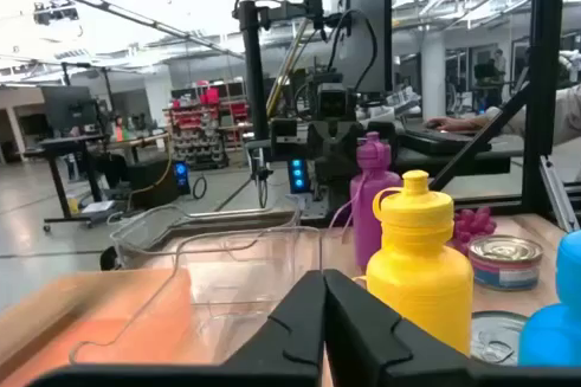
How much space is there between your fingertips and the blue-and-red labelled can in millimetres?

around 437 mm

